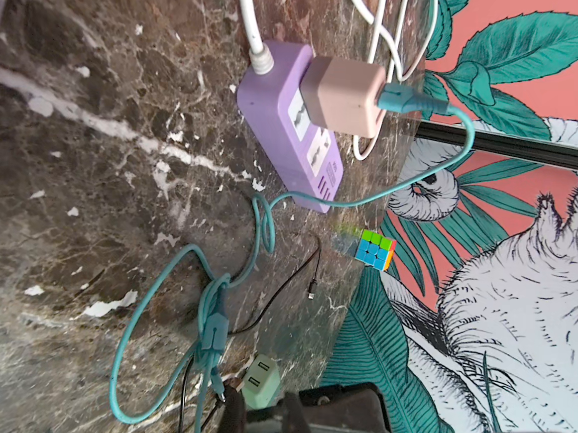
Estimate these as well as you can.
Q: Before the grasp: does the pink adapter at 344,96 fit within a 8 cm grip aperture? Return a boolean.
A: true
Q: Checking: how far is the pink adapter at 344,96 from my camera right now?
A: 7.7 in
